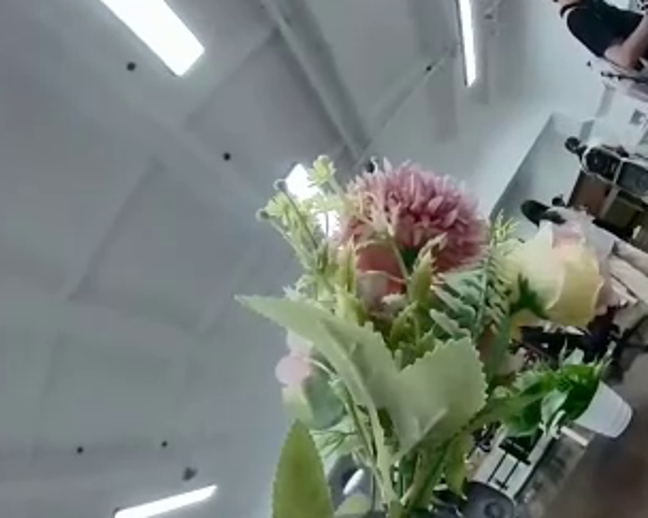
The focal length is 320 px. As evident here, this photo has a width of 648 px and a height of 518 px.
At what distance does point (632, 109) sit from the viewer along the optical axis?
3054 mm

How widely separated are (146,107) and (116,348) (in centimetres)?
198.2

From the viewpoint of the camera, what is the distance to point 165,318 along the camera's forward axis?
3.069 m

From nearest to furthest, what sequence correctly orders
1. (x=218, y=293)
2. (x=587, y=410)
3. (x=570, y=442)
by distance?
(x=587, y=410), (x=570, y=442), (x=218, y=293)

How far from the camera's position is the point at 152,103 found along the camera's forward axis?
229.9 centimetres

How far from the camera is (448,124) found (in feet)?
15.219

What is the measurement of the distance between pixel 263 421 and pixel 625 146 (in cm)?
638.7

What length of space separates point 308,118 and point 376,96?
86.8 cm

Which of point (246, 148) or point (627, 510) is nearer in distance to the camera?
point (627, 510)

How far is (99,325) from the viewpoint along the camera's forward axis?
258.8 cm

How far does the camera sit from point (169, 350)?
126.73 inches

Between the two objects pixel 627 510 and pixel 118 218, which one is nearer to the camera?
pixel 627 510

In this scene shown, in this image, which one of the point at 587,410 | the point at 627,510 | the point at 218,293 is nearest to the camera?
the point at 627,510

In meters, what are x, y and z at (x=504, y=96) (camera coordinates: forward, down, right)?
(4.652, -2.724, 2.639)

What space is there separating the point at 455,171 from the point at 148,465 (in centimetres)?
556.0

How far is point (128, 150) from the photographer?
2329mm

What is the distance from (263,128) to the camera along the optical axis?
9.970 ft

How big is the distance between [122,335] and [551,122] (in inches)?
240.36

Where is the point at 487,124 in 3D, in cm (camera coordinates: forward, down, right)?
(465.9, -218.7, 235.4)

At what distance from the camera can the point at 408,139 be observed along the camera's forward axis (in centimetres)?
423.7

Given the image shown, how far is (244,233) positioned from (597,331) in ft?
11.197

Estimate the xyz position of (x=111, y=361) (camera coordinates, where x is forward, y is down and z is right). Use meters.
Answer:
(2.749, 0.809, -1.993)

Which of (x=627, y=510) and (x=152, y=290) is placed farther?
(x=152, y=290)
